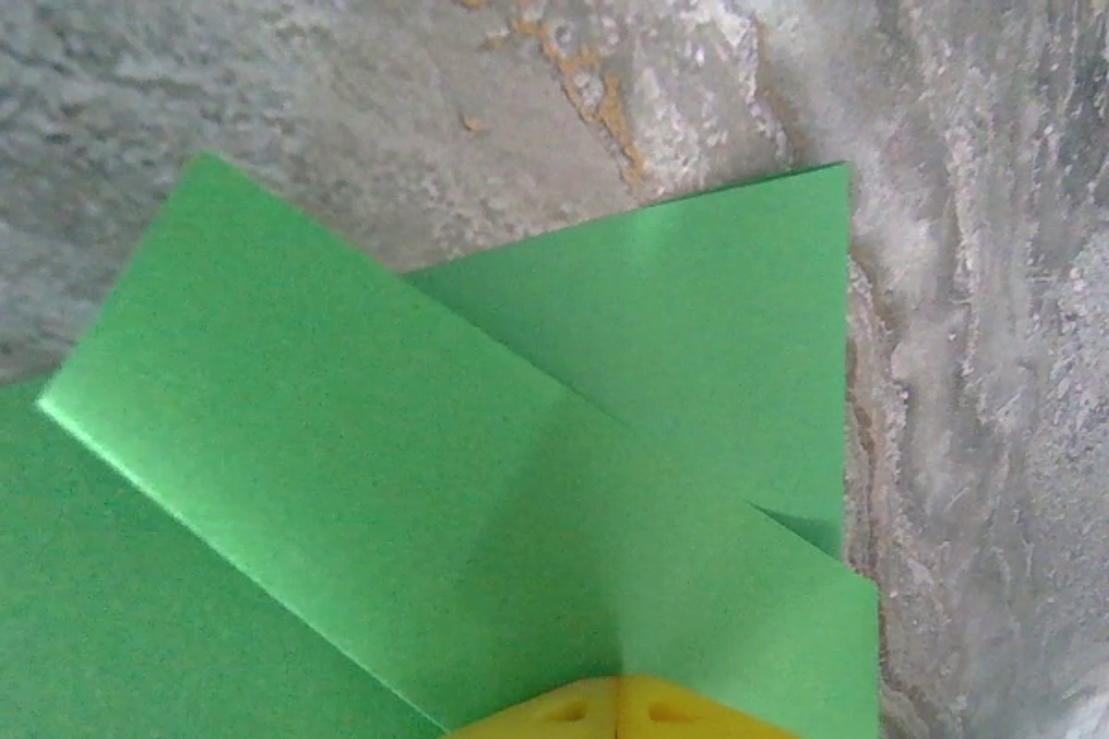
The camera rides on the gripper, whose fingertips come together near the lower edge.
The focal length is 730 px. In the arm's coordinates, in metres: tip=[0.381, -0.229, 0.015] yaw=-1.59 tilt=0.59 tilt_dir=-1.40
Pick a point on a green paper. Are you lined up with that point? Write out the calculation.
Green paper: pixel (494, 545)
Going straight down, the gripper lands at: (607, 713)
Offset right in the picture ≈ -0.017 m
Offset up in the picture ≈ 0.032 m
Picture right, in the arm's axes = (cos(yaw), sin(yaw)) = (cos(-1.59), sin(-1.59)) = (-0.019, -1.000)
Picture up, in the arm's axes = (-sin(yaw), cos(yaw)) = (1.000, -0.019)
Move = offset right * picture right + offset up * picture up = -0.017 * (-0.019, -1.000) + 0.032 * (1.000, -0.019) = (0.032, 0.016) m
New position = tip + move = (0.381, -0.229) + (0.032, 0.016) = (0.413, -0.213) m
Length of the move = sqrt(0.032^2 + 0.016^2) = 0.036 m
Lined up (within 0.02 m)? 0.036 >= 0.02, so no
